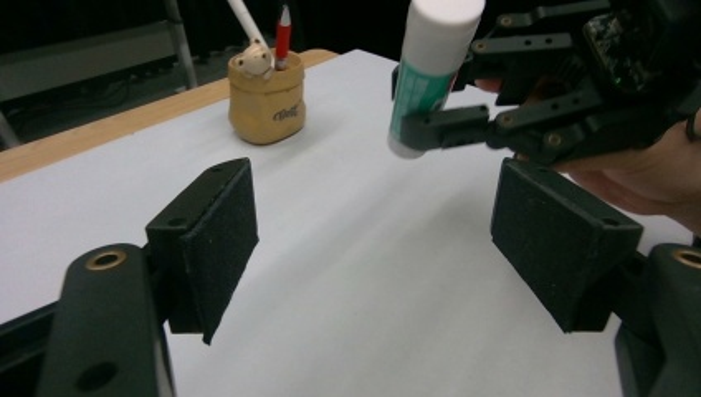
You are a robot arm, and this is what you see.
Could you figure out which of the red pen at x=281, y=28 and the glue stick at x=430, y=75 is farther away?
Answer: It would be the red pen.
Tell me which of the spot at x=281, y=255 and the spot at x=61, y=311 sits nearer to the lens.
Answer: Going with the spot at x=61, y=311.
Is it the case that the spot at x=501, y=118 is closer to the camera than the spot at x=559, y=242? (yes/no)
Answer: No
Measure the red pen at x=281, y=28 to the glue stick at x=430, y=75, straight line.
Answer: Estimated: 20 cm.
